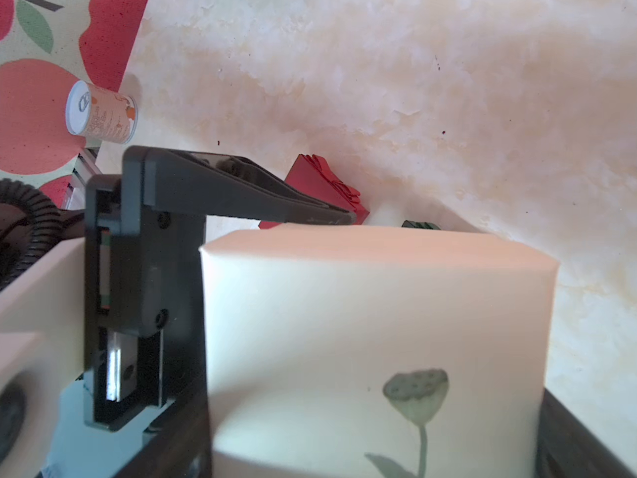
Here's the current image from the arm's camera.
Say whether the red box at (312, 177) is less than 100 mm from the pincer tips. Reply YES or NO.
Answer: NO.
